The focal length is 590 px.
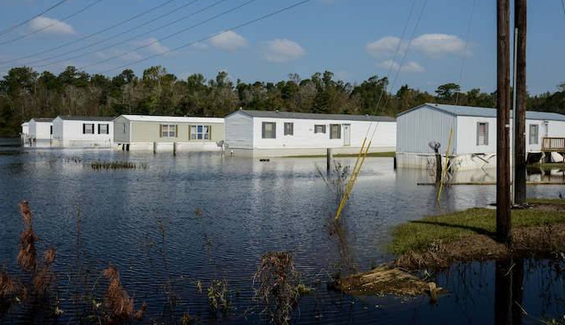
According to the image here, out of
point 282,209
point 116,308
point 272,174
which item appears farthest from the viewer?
point 272,174

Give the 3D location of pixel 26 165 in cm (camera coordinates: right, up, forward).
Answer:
(-1589, -21, 3665)

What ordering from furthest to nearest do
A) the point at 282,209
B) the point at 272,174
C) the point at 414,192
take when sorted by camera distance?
the point at 272,174 → the point at 414,192 → the point at 282,209

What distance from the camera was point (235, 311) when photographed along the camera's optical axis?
914 centimetres

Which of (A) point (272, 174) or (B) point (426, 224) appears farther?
(A) point (272, 174)

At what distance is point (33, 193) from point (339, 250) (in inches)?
577

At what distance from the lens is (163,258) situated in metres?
12.2

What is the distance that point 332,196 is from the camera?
22.5 metres

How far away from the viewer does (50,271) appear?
10827 mm

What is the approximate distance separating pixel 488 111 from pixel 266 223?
27.3 metres

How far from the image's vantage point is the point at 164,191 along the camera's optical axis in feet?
78.8

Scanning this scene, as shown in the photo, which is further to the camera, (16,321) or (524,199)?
(524,199)

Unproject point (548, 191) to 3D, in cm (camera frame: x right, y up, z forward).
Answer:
(1057, -115, 2344)

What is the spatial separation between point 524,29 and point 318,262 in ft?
36.5

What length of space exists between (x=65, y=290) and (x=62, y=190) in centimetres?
1488

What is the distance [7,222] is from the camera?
16401mm

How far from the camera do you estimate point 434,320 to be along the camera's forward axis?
8.82 meters

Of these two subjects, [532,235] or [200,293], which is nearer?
[200,293]

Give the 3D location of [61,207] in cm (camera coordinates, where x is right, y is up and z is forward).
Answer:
(-724, -146, 1937)

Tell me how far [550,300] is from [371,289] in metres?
3.00

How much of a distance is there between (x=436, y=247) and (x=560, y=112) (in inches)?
2757

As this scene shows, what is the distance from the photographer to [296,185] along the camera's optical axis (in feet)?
87.2

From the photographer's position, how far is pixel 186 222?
1675 cm
